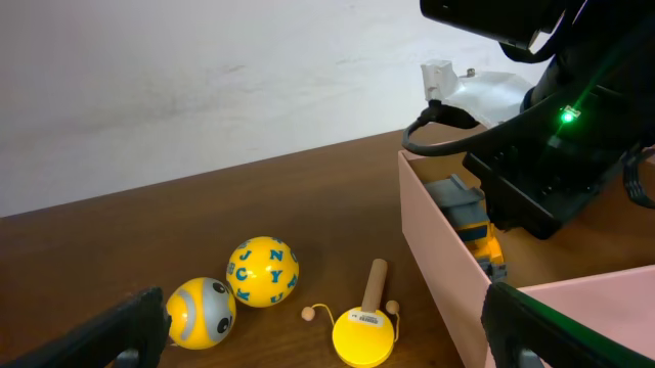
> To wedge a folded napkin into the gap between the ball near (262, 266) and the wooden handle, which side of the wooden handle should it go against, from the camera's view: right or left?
left
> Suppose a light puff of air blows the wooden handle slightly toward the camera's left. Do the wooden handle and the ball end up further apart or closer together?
closer together
